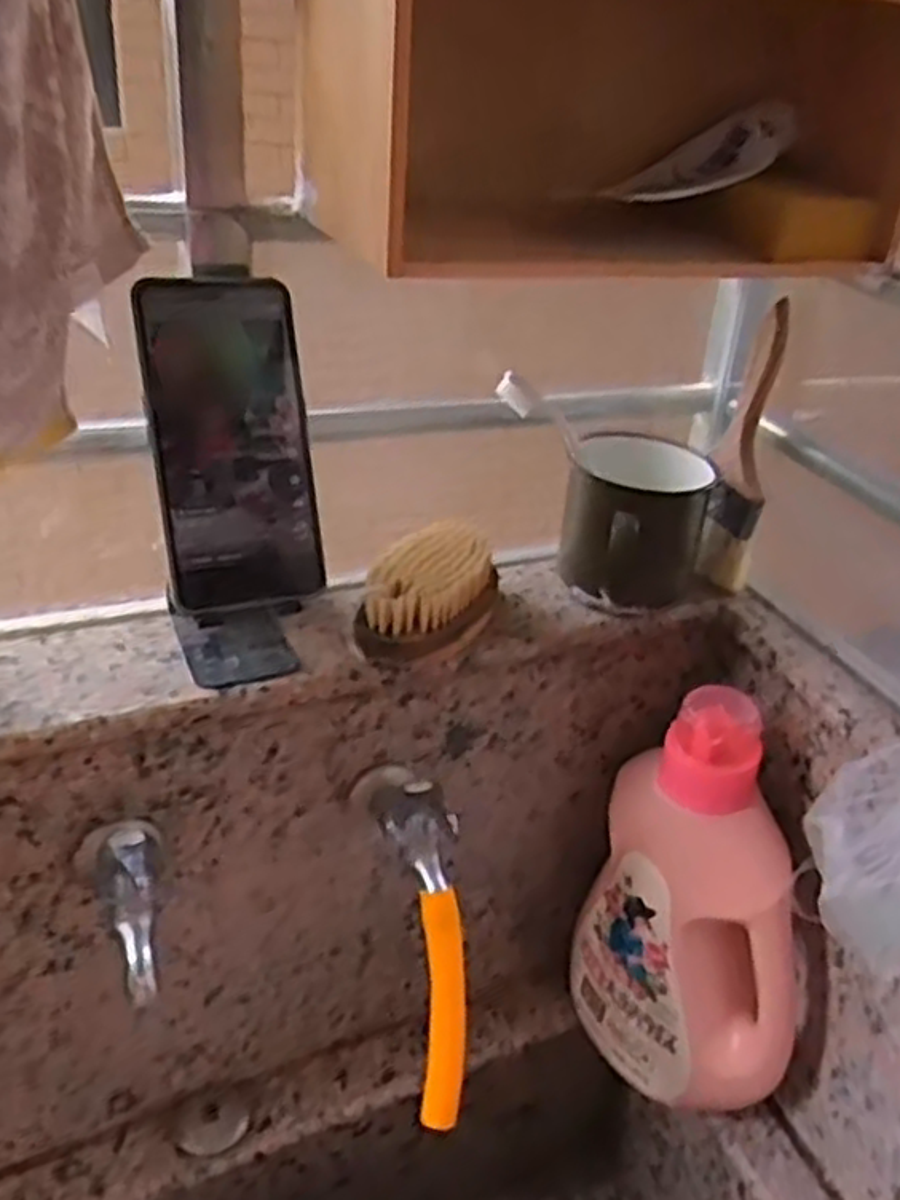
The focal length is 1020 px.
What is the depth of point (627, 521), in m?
0.614
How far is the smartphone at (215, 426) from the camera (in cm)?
52.1
